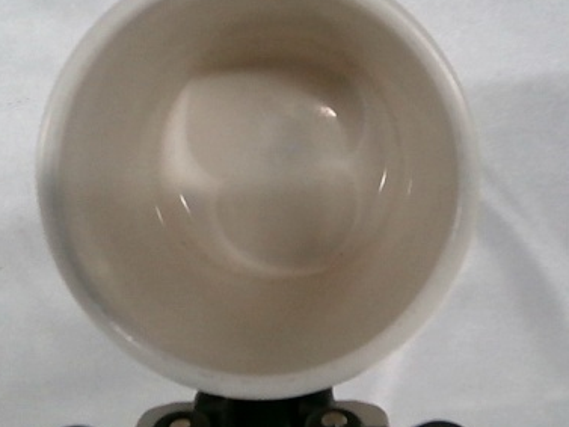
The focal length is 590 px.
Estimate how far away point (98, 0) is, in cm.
35.1
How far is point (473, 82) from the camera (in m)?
0.331
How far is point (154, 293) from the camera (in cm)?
15.2
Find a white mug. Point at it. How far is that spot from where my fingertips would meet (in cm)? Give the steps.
Where the fingertips would meet: at (271, 373), depth: about 16.4 cm
White mug: at (261, 169), depth: about 20.3 cm
Forward = object depth - fingertip depth = 20.3 - 16.4 = 3.9 cm
Right of the fingertips: about -0.6 cm
Down from the fingertips: about -5.7 cm
Total distance = sqrt(forward^2 + right^2 + down^2) = sqrt(3.9^2 + (-0.6)^2 + (-5.7)^2) = 6.9 cm
